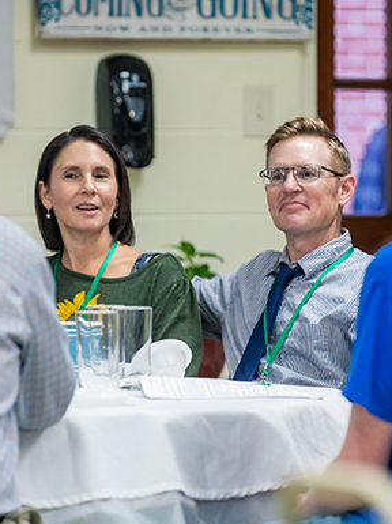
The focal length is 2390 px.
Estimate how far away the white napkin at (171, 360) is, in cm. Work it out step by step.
Opposite edges: (151, 357), (192, 357)
Real size ~ 7.2 cm
Size in the image = 192 - 151 = 41 px
Depth = focal length * real size / size in the image = 2390 * 7.2 / 41 = 419.7 cm
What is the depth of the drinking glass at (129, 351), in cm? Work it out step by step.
Opposite edges: (123, 305), (123, 388)
Real size ~ 14.0 cm
Size in the image = 388 - 305 = 83 px
Depth = focal length * real size / size in the image = 2390 * 14.0 / 83 = 403.1 cm
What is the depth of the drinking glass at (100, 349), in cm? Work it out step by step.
Opposite edges: (97, 310), (97, 388)
Real size ~ 13.2 cm
Size in the image = 388 - 310 = 78 px
Depth = focal length * real size / size in the image = 2390 * 13.2 / 78 = 404.5 cm
